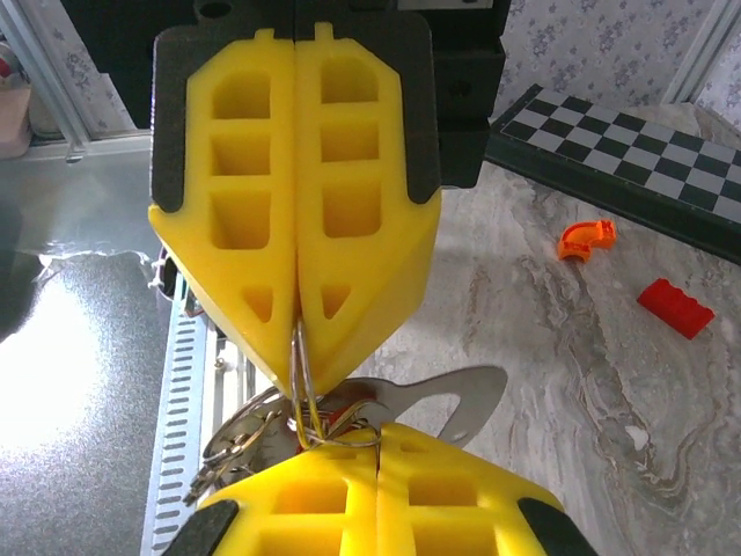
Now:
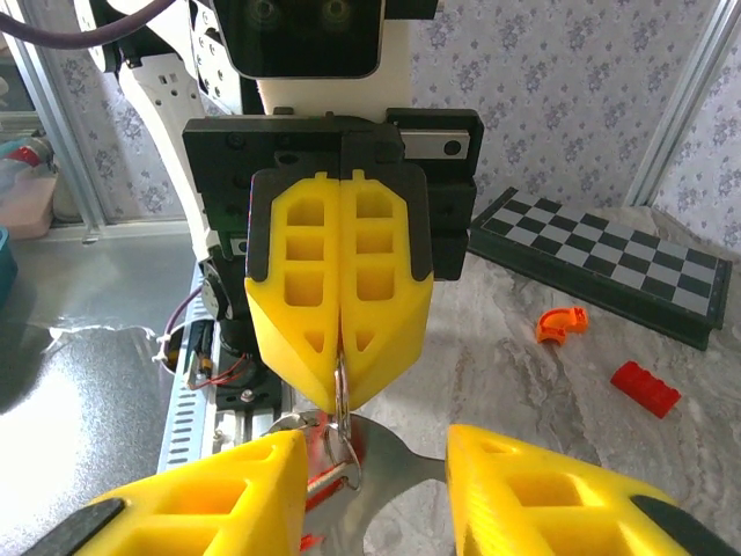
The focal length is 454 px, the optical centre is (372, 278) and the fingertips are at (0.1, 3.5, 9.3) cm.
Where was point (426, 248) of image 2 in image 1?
[431, 149]
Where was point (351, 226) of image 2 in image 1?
[313, 117]
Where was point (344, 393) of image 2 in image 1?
[305, 378]
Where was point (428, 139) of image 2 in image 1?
out of view
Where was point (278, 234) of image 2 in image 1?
[198, 134]
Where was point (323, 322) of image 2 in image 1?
[271, 274]
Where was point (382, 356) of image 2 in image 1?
[362, 322]
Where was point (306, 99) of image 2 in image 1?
out of view
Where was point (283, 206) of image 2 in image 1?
[204, 88]
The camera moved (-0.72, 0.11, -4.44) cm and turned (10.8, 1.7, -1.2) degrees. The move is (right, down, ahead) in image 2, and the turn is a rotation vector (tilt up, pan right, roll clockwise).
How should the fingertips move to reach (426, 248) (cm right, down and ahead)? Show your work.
Same point in image 1: (431, 149)
Lens distortion: small
With the camera's turn undone = (431, 149) rotated by (-10.8, -1.7, 1.2) degrees = (417, 239)
Disparity in x = 417 - 426 = -9 px, too small to triangulate
Depth by eye ≈ 12.5 cm
Right of the camera = (x - centre x) × depth / focal length = (426 - 372) × 12.5 / 454 = 1.5 cm
Down from the camera = (y - centre y) × depth / focal length = (248 - 278) × 12.5 / 454 = -0.8 cm
From the fingertips = (right, down, depth) - fingertips = (1.5, -0.8, 12.5) - (0.1, 3.5, 9.3) = (1.4, -4.3, 3.2) cm
Between the fingers? no
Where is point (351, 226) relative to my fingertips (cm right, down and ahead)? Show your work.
Same point in image 1: (313, 117)
Lens distortion: small
With the camera's turn undone = (313, 117) rotated by (-10.8, -1.7, 1.2) degrees = (305, 207)
Disparity in x = 305 - 351 = -46 px
Pixels from centre = 305 - 372 = -67 px
Depth = (focal length × move right - pixels from centre × move ahead) / disparity = (454 × (-0.72) - (-67) × (-4.44)) / (-46) = (-326.88 - 297.48) / (-46) = -624.36 / (-46) = 13.6 cm
Right of the camera = (x - centre x) × depth / focal length = (351 - 372) × 13.6 / 454 = -0.6 cm
Down from the camera = (y - centre y) × depth / focal length = (226 - 278) × 13.6 / 454 = -1.6 cm
From the fingertips = (right, down, depth) - fingertips = (-0.6, -1.6, 13.6) - (0.1, 3.5, 9.3) = (-0.7, -5.1, 4.3) cm
Between the fingers? no
